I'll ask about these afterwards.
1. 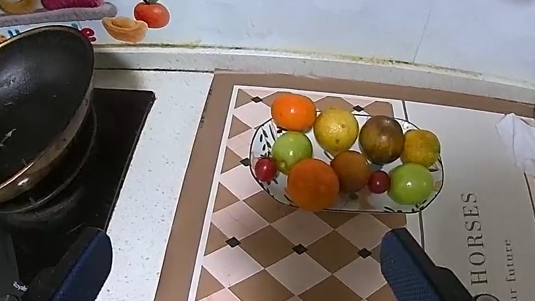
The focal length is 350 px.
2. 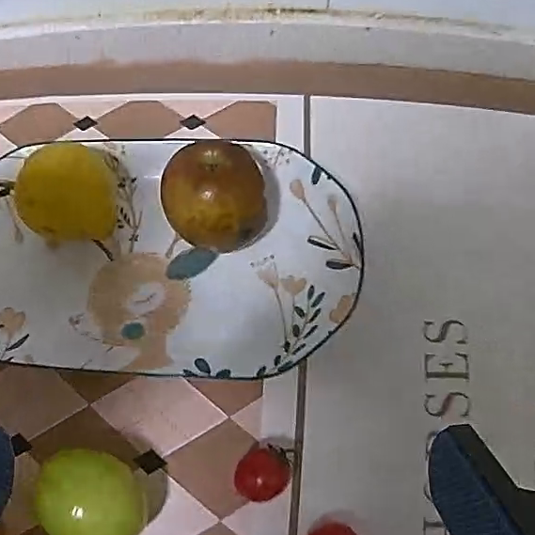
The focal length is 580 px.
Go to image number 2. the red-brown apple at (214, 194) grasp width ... 63 mm
